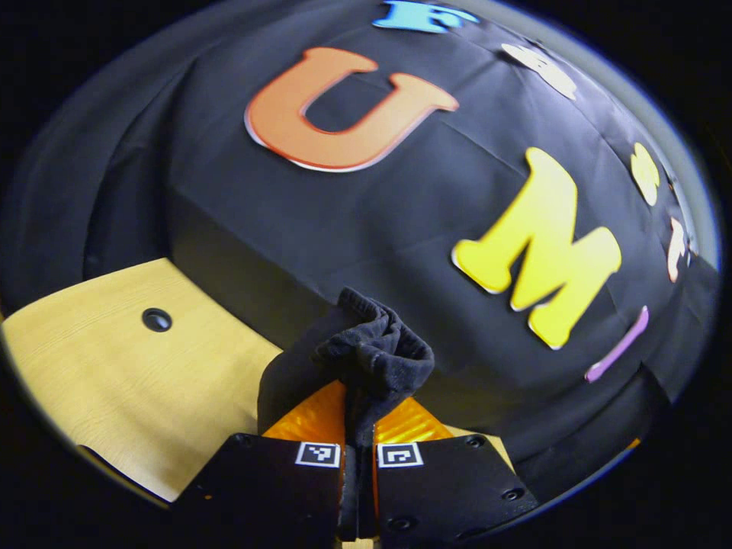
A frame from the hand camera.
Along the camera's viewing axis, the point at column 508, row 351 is 41.4 cm out.
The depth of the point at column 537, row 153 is 30.3 cm.
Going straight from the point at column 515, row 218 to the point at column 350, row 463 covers 41.9 cm.
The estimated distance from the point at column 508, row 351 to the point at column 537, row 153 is 43.7 cm.
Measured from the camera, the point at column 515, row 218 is 34.1 cm away.
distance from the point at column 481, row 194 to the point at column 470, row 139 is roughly 10.7 cm
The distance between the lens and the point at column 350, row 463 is 6.3 cm.
